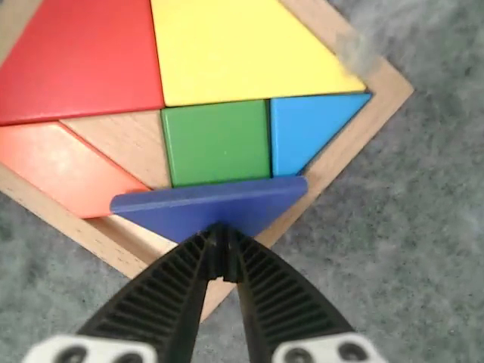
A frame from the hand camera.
Question: In the picture, does the path from the yellow triangle @ [225, 49] to the dark blue triangle @ [175, 213] go down or up?
A: down B: up
Answer: A

Question: Is the green square too wide for the jaws at an opening of 0.91 in?
A: Yes B: No
Answer: A

Question: If the robot picked up the yellow triangle @ [225, 49] and carried it over to the green square, would it move up or down in the image?
A: down B: up
Answer: A

